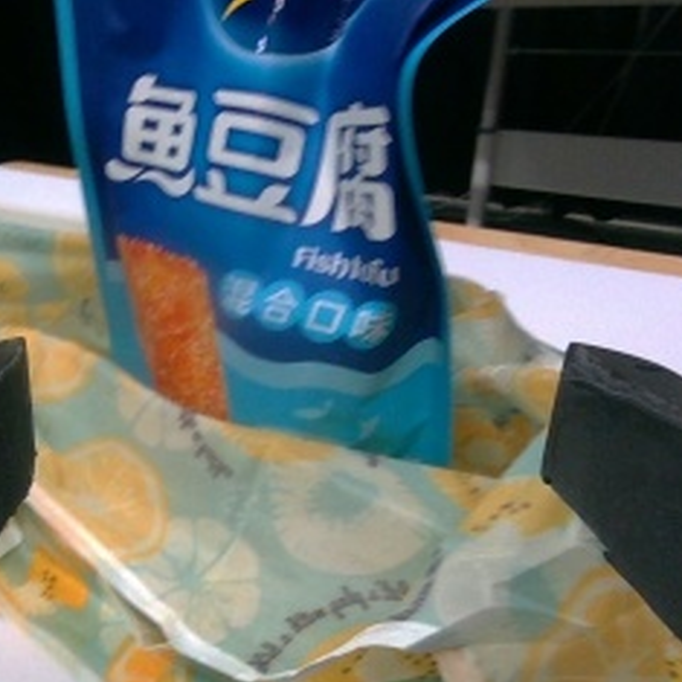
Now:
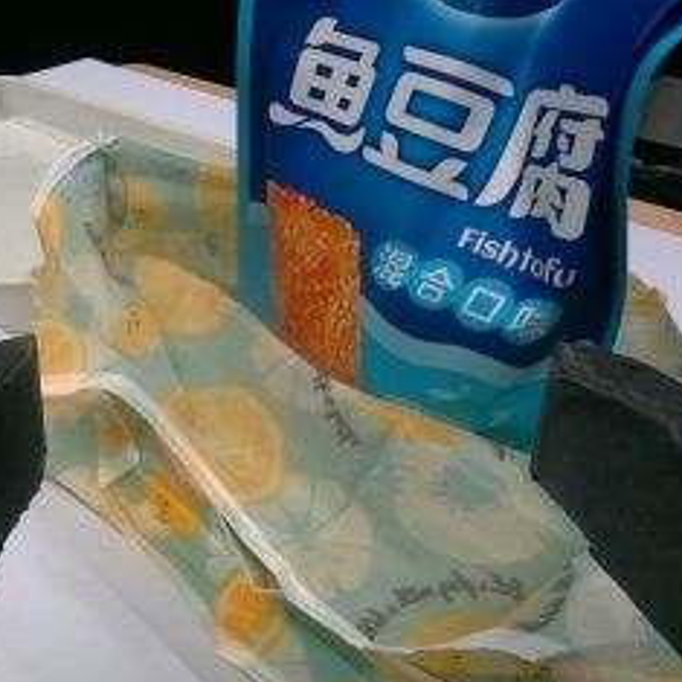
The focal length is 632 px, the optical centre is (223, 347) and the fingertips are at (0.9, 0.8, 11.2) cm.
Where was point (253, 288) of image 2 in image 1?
[125, 347]
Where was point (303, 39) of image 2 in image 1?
[126, 98]
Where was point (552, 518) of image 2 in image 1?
[426, 512]
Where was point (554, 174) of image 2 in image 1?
[360, 183]
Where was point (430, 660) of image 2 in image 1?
[322, 679]
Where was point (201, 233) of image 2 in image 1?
[68, 302]
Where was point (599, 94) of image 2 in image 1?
[379, 104]
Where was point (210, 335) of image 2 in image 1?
[75, 393]
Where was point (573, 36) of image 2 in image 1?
[353, 61]
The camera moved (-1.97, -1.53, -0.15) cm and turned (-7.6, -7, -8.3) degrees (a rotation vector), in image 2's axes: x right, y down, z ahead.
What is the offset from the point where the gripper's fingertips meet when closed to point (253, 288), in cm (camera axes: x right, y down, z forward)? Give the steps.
Same point in image 1: (125, 347)
Lens distortion: small
Without the rotation = (125, 347) rotated by (7.6, 7, 8.3) degrees = (209, 255)
Disparity in x = 209 - 253 = -44 px
Pixels from centre = 209 - 223 = -14 px
Depth = (focal length * move right - pixels from centre * move ahead) / disparity = (632 * (-1.97) - (-14) * (-0.15)) / (-44) = (-1245.04 - 2.1) / (-44) = -1247.14 / (-44) = 28.3 cm
Right of the camera = (x - centre x) * depth / focal length = (253 - 223) * 28.3 / 632 = 1.3 cm
Down from the camera = (y - centre y) * depth / focal length = (288 - 347) * 28.3 / 632 = -2.6 cm
Offset = (right, down, depth) - fingertips = (1.3, -2.6, 28.3) - (0.9, 0.8, 11.2) = (0.4, -3.4, 17.1) cm
Between the fingers? no
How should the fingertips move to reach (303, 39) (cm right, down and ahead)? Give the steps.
Same point in image 1: (126, 98)
Lens distortion: small
Without the rotation = (126, 98) rotated by (7.6, 7, 8.3) degrees = (245, -9)
Disparity in x = 245 - 303 = -58 px
Pixels from centre = 245 - 223 = 22 px
Depth = (focal length * move right - pixels from centre * move ahead) / disparity = (632 * (-1.97) - 22 * (-0.15)) / (-58) = (-1245.04 - (-3.3)) / (-58) = -1241.74 / (-58) = 21.4 cm
Right of the camera = (x - centre x) * depth / focal length = (303 - 223) * 21.4 / 632 = 2.7 cm
Down from the camera = (y - centre y) * depth / focal length = (39 - 347) * 21.4 / 632 = -10.4 cm
Offset = (right, down, depth) - fingertips = (2.7, -10.4, 21.4) - (0.9, 0.8, 11.2) = (1.8, -11.2, 10.2) cm
Between the fingers? no
